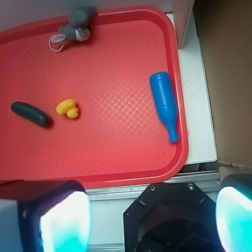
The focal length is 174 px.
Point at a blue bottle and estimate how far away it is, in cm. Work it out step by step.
Pixel: (164, 102)
Edge pixels: (158, 72), (174, 142)
Apparent size = √((174 − 158)² + (142 − 72)²) = 72 px
True size ≈ 11.5 cm
Distance from the camera = focal length × true size / apparent size = 174 × 11.5 / 72 = 27.8 cm
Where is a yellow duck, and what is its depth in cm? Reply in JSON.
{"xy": [68, 109], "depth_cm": 28.8}
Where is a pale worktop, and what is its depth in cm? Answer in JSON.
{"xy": [198, 131], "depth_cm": 29.9}
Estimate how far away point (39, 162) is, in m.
0.299
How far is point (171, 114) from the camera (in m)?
0.273
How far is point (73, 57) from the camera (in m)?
0.309
